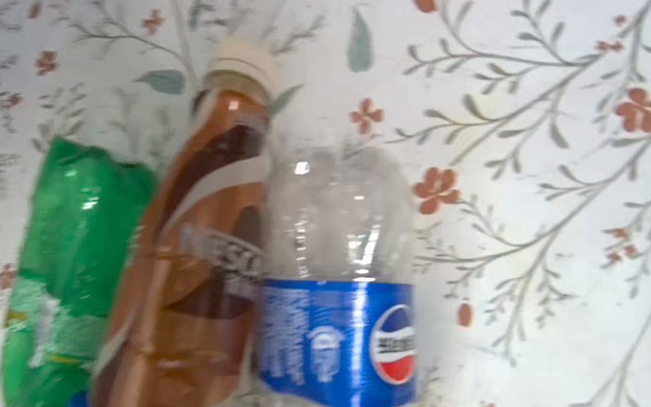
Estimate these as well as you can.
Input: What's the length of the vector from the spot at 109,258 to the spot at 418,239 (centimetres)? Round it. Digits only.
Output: 14
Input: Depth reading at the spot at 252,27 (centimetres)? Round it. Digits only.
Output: 26
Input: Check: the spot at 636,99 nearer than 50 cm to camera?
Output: Yes
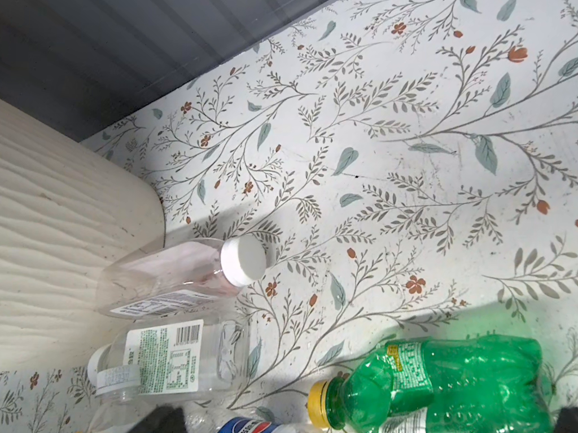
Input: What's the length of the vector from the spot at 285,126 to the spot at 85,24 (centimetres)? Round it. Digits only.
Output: 29
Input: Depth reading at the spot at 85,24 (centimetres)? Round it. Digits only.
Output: 53
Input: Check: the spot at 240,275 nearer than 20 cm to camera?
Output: No
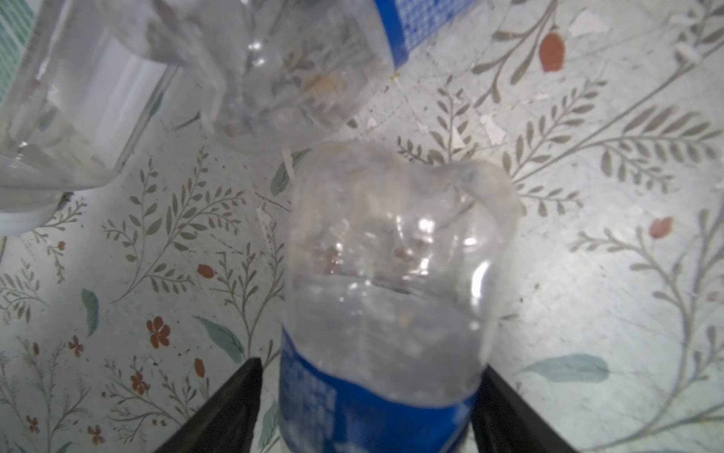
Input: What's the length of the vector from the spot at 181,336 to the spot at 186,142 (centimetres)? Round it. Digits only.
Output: 9
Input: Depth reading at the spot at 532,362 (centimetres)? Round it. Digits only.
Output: 9
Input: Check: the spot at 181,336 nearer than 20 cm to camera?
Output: Yes
